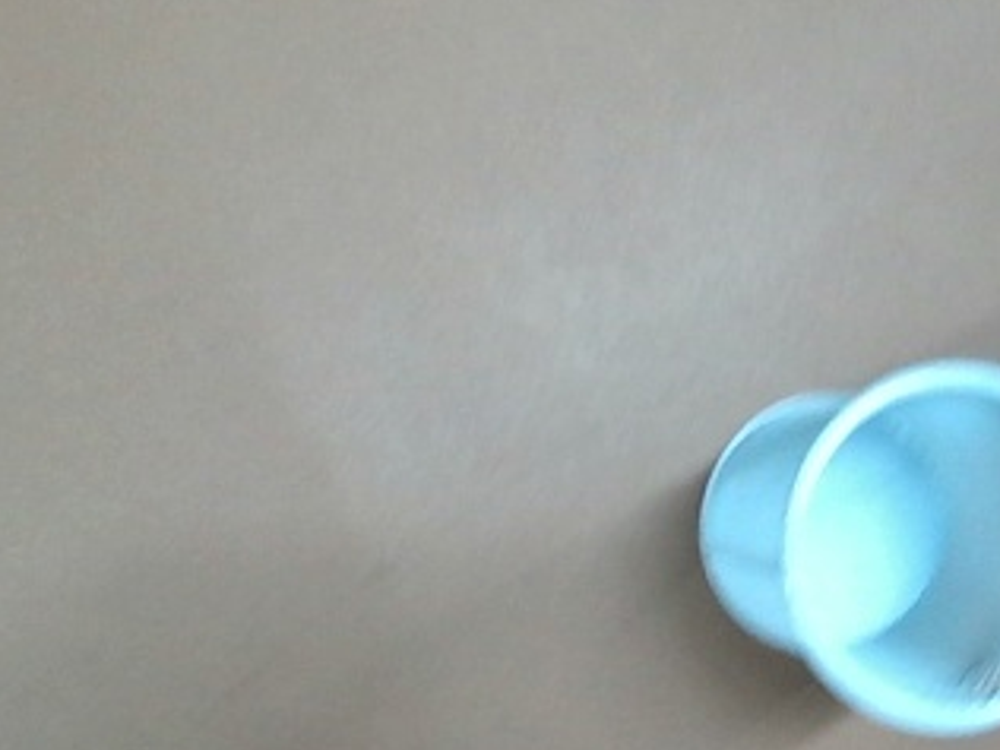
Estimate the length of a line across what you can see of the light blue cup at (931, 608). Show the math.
Physical span ~ 9.0 cm
Edge pixels: (874, 383), (963, 733)
Apparent span = sqrt((963 - 874)**2 + (733 - 383)**2) = 361 px
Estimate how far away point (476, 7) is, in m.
0.381
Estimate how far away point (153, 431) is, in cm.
36.0
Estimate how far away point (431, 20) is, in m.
0.378
